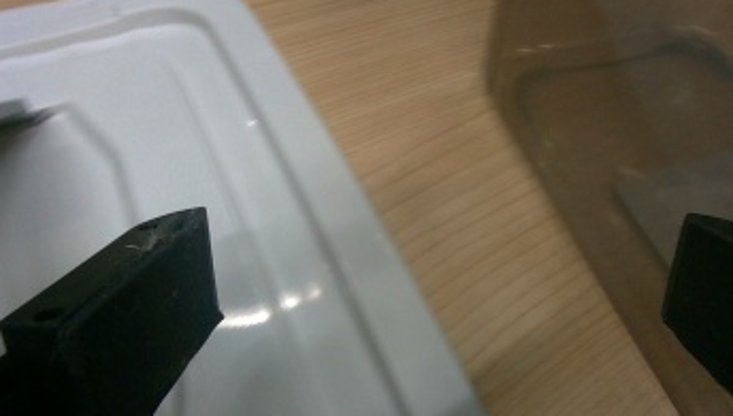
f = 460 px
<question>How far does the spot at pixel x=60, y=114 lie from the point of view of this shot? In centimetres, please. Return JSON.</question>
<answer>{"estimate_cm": 16.6}</answer>
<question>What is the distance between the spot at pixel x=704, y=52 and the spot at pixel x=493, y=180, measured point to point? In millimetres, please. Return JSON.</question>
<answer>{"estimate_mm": 132}</answer>
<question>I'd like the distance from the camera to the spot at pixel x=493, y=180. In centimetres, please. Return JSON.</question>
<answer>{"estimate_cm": 15.8}</answer>
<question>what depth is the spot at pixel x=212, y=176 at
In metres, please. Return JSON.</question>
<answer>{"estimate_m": 0.155}</answer>
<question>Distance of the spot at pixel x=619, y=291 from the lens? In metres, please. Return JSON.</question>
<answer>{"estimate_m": 0.138}</answer>
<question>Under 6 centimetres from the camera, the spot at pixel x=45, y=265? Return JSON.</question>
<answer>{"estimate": false}</answer>
